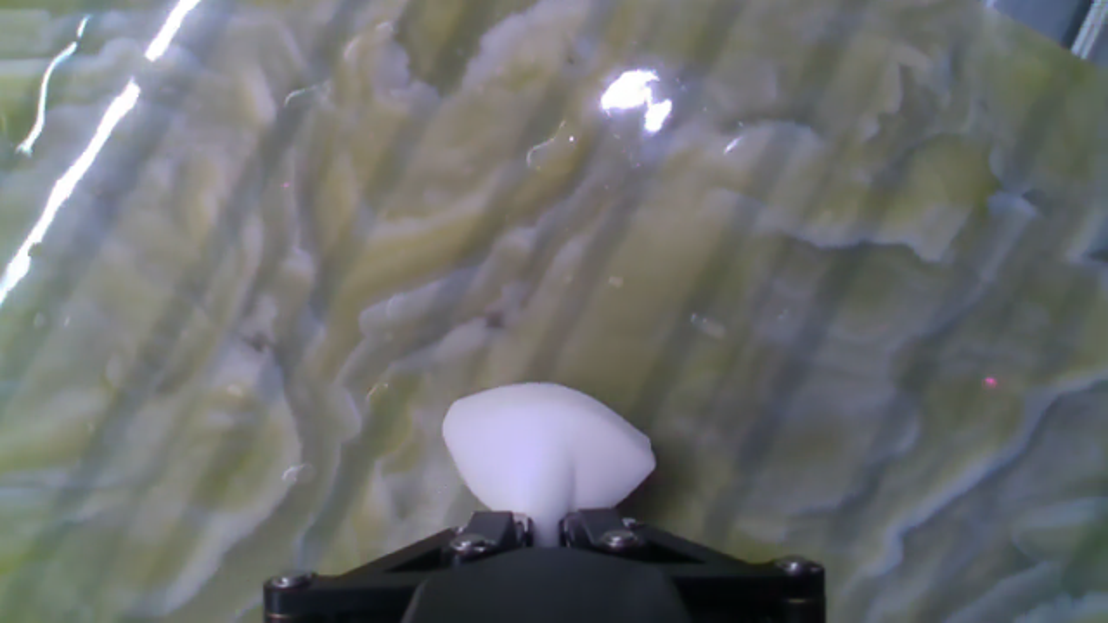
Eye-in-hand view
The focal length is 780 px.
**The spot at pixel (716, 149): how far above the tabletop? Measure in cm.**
approx. 0.0 cm

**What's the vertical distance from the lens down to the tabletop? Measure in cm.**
approx. 27.6 cm

